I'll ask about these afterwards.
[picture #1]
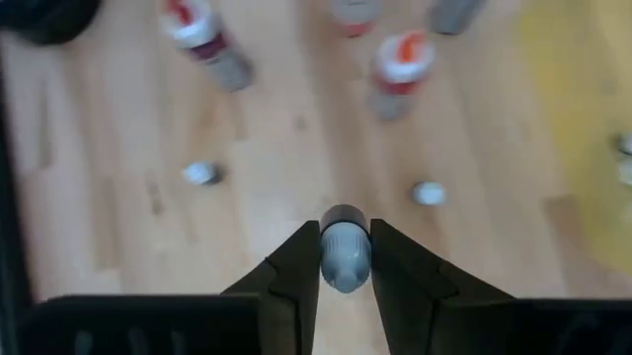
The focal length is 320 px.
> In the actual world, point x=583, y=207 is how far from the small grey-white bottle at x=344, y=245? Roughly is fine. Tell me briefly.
Approximately 28 centimeters.
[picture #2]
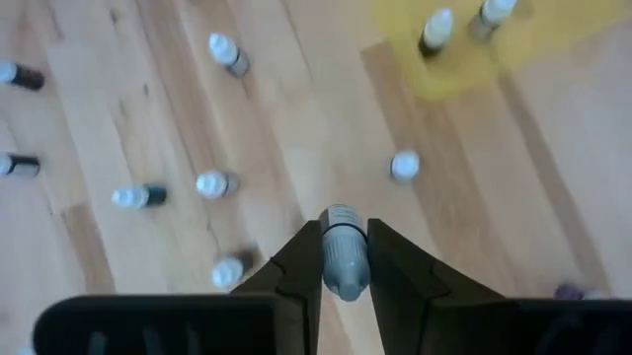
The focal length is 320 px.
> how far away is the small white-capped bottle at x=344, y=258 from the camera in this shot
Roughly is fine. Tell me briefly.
9 centimeters or so.
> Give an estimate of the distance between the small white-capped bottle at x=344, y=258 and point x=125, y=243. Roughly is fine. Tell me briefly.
Roughly 25 centimeters in a straight line.
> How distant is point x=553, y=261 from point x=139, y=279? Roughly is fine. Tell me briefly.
Close to 33 centimeters.
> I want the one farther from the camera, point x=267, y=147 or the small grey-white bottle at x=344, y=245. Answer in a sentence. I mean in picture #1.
Point x=267, y=147, it's more distant.
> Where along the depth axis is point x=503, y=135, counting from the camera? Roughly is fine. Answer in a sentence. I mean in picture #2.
It's about 24 centimeters away.
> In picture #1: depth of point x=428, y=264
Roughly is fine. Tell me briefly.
Roughly 7 centimeters.
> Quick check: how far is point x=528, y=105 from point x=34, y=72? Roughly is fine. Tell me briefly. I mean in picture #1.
Looks like 49 centimeters.
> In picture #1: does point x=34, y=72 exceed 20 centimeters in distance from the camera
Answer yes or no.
yes
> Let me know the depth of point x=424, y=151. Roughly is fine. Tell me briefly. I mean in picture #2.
25 centimeters.
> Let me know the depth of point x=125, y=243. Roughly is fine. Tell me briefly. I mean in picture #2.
Approximately 27 centimeters.
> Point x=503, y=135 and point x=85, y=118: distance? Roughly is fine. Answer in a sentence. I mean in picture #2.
My estimate is 35 centimeters.
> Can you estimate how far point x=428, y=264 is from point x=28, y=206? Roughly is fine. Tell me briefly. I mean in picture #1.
Somewhere around 40 centimeters.
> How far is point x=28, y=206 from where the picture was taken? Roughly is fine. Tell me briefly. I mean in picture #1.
Around 32 centimeters.
